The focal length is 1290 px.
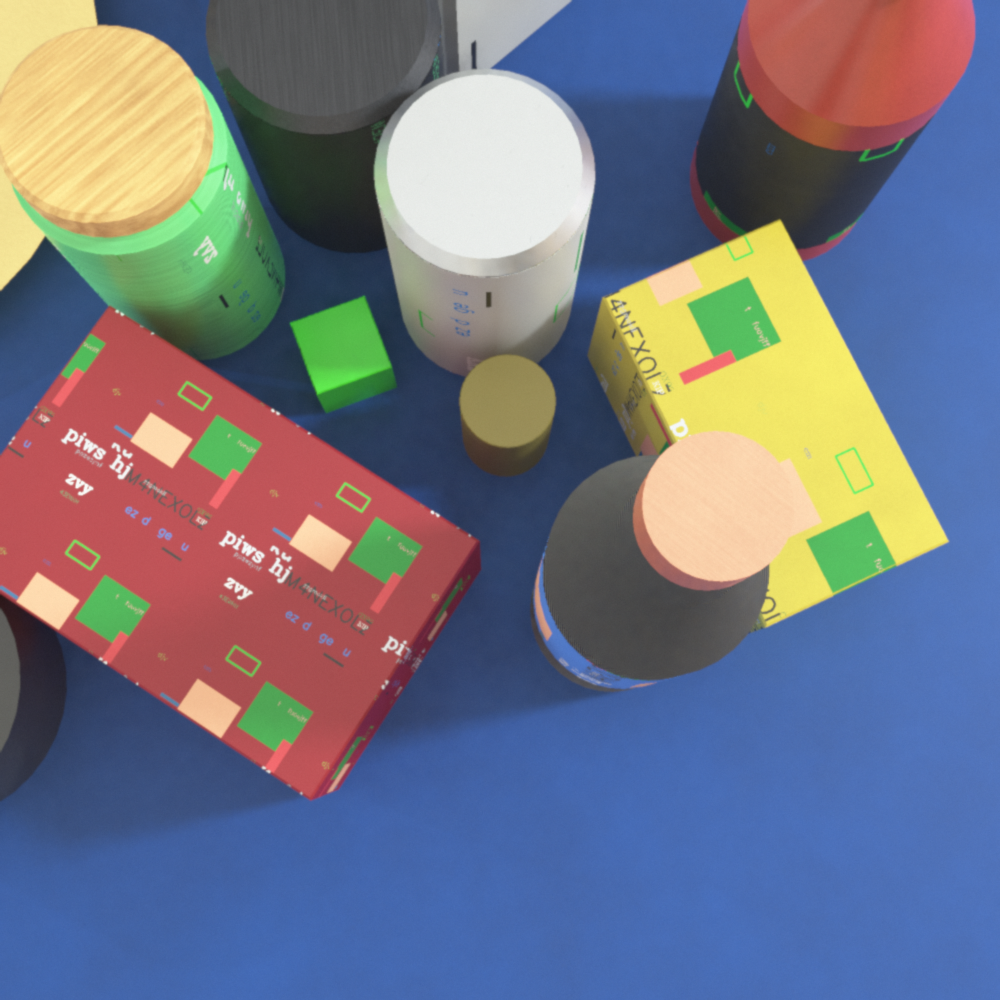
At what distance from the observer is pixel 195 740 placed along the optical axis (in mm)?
472

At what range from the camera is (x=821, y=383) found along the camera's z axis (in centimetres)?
42.5

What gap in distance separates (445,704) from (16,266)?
229mm

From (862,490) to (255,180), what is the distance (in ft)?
0.864

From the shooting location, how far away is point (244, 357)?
497mm

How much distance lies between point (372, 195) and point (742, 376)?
0.143 meters

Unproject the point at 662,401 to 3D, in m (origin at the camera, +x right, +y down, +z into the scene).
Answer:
(0.053, -0.032, 0.423)

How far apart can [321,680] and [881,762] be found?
8.33 inches

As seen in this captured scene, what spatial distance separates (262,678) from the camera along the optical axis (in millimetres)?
401

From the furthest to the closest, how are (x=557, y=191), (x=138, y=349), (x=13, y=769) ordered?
1. (x=13, y=769)
2. (x=138, y=349)
3. (x=557, y=191)

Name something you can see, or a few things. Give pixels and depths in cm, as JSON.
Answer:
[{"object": "can", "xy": [322, 101], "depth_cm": 39.8}]

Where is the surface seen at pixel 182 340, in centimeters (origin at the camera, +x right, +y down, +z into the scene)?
(-11.5, -5.8, 46.6)

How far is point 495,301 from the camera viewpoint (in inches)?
15.85

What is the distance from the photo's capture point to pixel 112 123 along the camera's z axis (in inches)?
14.46

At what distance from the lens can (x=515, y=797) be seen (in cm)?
46.9

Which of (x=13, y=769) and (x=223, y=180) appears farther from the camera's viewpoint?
(x=13, y=769)

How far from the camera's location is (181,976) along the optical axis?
458mm

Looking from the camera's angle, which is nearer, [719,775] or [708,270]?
[708,270]
